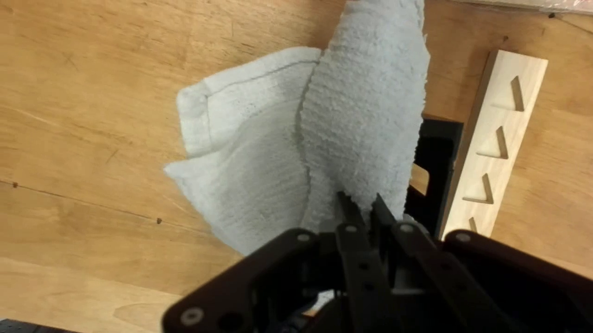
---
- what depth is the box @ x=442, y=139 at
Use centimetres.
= 20.9
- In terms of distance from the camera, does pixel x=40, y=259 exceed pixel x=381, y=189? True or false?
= True.
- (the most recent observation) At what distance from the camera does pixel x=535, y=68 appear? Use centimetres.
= 32.1
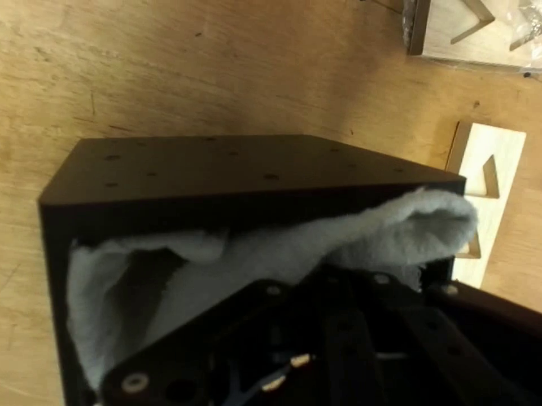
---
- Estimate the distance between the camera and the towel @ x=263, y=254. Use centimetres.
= 13.0
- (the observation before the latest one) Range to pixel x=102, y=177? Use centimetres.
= 32.4
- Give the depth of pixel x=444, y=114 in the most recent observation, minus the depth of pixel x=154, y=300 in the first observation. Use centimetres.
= -6.5
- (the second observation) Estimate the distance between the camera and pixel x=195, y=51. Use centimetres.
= 22.9
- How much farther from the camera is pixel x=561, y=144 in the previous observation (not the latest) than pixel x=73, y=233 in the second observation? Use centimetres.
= 25.3
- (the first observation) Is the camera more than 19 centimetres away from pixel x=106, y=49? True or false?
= True.
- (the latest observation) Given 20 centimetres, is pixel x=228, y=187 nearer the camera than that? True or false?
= True.
